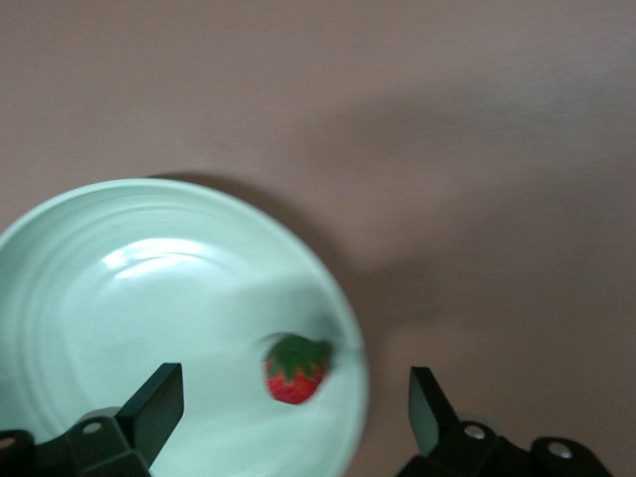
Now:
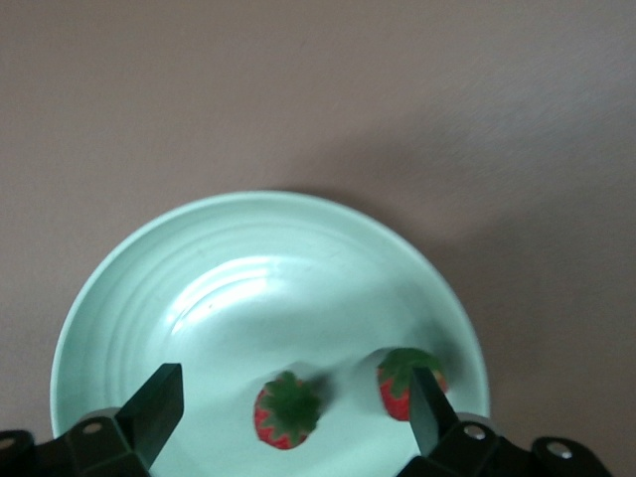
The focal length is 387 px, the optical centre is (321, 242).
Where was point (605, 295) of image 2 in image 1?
[494, 310]
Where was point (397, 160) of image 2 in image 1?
[315, 159]
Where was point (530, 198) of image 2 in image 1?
[438, 212]
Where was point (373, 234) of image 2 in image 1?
[273, 232]
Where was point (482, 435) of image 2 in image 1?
on the gripper
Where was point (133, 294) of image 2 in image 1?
[49, 258]
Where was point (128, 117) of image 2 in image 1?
[52, 81]
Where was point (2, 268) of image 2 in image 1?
out of view
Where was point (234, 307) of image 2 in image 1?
[146, 280]
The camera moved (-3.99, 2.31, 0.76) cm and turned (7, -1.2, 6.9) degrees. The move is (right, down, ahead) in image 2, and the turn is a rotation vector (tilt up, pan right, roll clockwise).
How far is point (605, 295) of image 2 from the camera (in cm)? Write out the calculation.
Match in image 1: (494, 310)
Lens distortion: small
Without the rotation = (494, 310) rotated by (-7, 1.2, -6.9) degrees = (519, 338)
Shift in x = 519 - 605 = -86 px
Pixels from centre = 519 - 321 = 198 px
Depth = (focal length * move right - pixels from centre * move ahead) / shift = (387 * (-3.99) - 198 * 0.76) / (-86) = (-1544.13 - 150.48) / (-86) = -1694.61 / (-86) = 19.7 cm
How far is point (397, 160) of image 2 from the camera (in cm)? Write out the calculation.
Match in image 1: (315, 159)
Lens distortion: small
Without the rotation = (315, 159) rotated by (-7, 1.2, -6.9) degrees = (316, 208)
Shift in x = 316 - 397 = -81 px
Pixels from centre = 316 - 321 = -5 px
Depth = (focal length * move right - pixels from centre * move ahead) / shift = (387 * (-3.99) - (-5) * 0.76) / (-81) = (-1544.13 - (-3.8)) / (-81) = -1540.33 / (-81) = 19.0 cm
